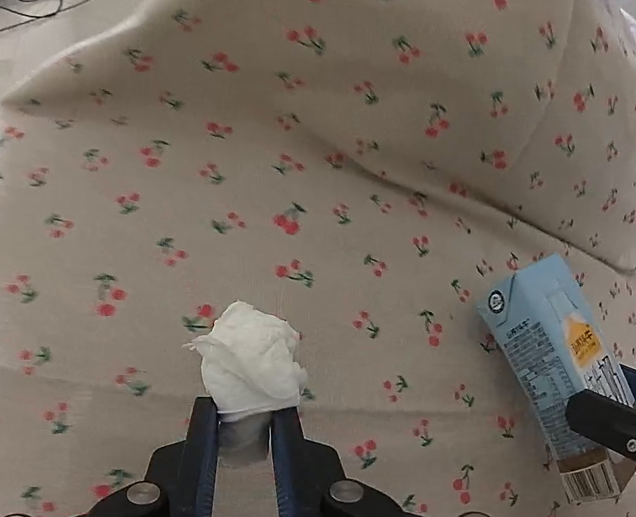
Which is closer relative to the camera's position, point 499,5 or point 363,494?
point 363,494

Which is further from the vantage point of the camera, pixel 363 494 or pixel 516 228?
pixel 516 228

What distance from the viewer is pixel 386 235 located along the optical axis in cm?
23.9

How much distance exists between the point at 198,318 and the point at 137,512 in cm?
11.9

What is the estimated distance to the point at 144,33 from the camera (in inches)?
6.96

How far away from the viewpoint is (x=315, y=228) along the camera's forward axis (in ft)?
0.73

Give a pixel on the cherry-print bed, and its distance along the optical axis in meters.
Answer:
(328, 146), 0.249 meters

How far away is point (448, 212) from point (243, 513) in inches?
8.42

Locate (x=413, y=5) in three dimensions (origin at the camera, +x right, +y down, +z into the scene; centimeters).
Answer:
(4.8, -11.7, 17.0)

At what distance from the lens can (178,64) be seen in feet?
0.66

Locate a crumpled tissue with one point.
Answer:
(252, 366)

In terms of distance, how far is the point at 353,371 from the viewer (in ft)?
0.63

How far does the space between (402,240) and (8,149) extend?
8.93 inches

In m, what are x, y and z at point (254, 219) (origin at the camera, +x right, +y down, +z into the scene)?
(-0.032, -0.020, 0.213)

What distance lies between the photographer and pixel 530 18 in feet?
0.57

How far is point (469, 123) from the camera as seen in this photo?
0.21 metres

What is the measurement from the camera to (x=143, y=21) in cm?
17.3

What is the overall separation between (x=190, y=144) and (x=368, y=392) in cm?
16.0

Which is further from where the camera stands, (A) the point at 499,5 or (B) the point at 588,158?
(B) the point at 588,158
